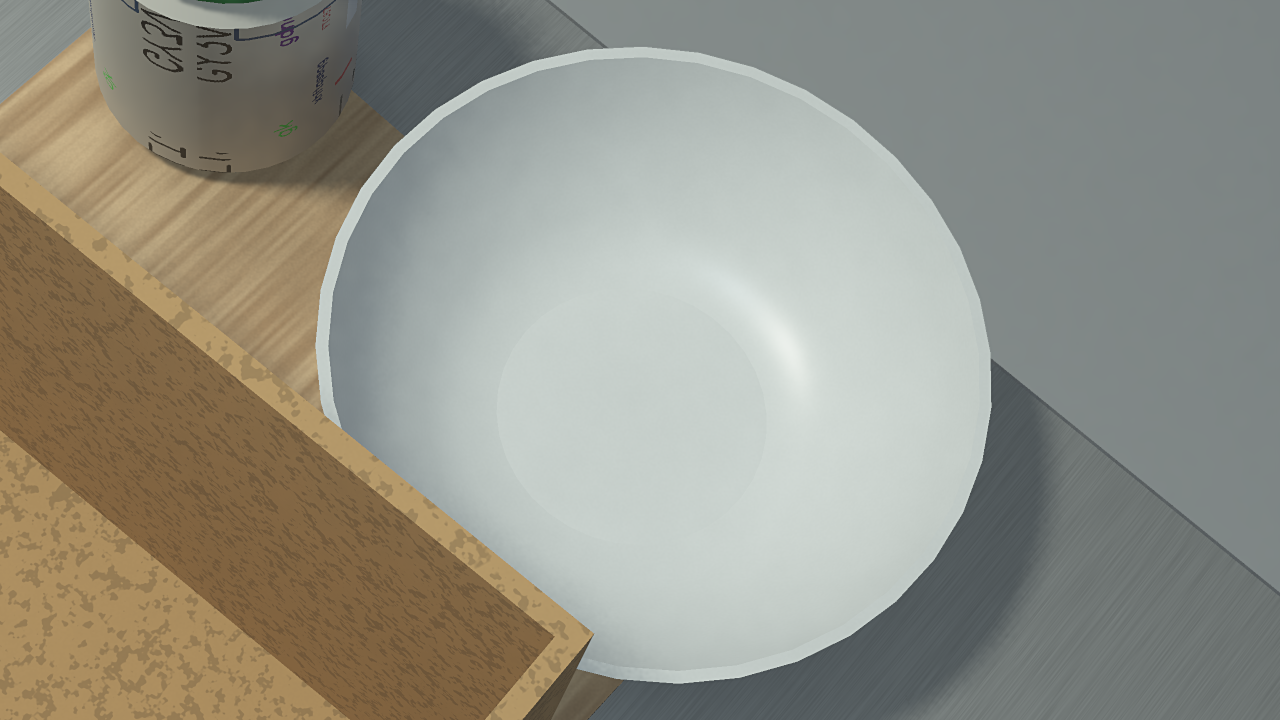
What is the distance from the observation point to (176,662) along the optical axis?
616mm

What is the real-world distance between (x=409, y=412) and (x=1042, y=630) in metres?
0.17

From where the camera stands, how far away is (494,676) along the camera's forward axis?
1.657 feet

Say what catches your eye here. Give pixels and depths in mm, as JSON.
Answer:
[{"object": "bowl", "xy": [665, 353], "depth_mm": 662}]

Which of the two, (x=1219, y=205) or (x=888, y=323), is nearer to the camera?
(x=888, y=323)

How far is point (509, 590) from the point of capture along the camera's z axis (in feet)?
1.51

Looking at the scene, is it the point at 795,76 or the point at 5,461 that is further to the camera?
the point at 795,76

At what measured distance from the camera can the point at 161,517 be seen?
0.59 meters

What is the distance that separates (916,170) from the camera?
69.14 inches

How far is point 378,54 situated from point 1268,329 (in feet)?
3.87

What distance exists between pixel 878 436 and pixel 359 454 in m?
0.21

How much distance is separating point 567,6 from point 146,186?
1121mm

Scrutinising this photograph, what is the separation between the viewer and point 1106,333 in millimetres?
1732

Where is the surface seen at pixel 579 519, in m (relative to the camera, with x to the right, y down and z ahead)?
(-0.015, 0.040, 0.642)

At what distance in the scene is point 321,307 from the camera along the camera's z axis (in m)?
0.60

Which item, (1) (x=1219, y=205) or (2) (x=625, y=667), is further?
(1) (x=1219, y=205)

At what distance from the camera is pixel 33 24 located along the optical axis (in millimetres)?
677

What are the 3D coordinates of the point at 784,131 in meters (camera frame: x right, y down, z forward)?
(0.037, -0.059, 0.652)
